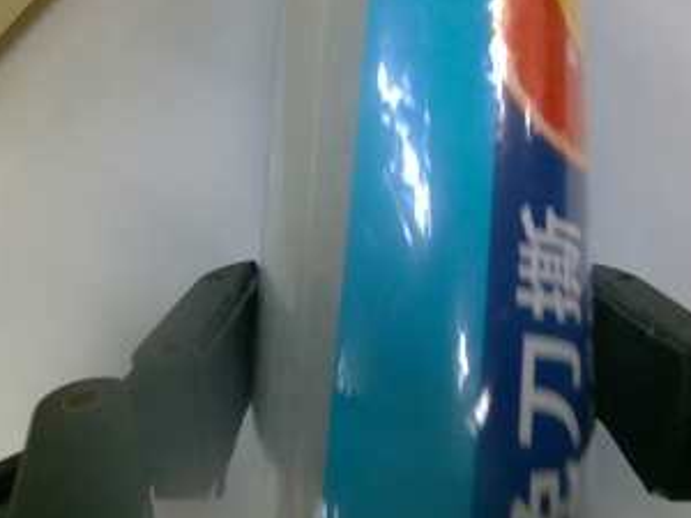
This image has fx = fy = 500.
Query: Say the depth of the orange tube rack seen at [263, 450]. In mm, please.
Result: Not in frame
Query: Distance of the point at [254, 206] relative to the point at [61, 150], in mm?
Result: 56 mm
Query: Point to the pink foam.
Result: No pink foam visible
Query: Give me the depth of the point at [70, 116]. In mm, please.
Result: 137 mm
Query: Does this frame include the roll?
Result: Yes
